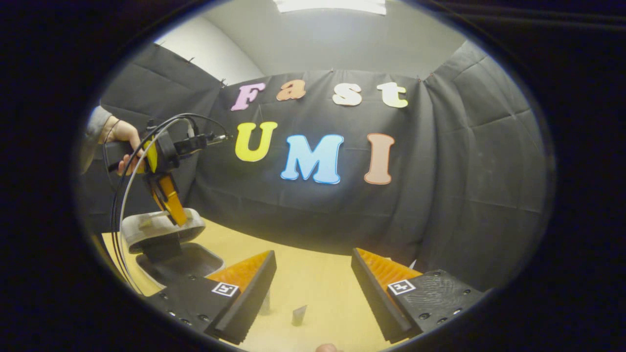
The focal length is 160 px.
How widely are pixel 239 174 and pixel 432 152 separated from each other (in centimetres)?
110.4

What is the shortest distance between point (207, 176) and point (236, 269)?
1112 mm

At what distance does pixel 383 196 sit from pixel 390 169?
0.156 meters

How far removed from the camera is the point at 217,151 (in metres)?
0.949

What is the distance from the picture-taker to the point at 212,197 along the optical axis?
91.2 centimetres

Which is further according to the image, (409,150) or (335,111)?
(335,111)

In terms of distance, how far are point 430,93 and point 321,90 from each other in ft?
2.395

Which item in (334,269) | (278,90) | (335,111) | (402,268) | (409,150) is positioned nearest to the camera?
(402,268)

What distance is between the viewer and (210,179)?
934 millimetres

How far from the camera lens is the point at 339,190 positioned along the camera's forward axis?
74.5cm

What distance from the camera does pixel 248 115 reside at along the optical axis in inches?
37.04

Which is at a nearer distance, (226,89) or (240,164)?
(240,164)

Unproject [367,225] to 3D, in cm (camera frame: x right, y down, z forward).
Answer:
(25.9, 25.1, 69.9)

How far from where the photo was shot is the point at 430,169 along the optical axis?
2.036 feet

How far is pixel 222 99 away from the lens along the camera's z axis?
1.045 meters

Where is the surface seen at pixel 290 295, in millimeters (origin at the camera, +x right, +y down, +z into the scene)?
(-69, 386, 336)

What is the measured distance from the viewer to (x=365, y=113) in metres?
0.757

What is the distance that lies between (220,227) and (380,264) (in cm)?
88.0

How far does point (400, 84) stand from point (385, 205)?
881 millimetres

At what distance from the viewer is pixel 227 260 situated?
0.449 m

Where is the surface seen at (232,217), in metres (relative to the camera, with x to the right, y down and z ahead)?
(-0.516, 0.269, 0.863)

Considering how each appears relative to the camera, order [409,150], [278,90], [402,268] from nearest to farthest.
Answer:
[402,268], [409,150], [278,90]
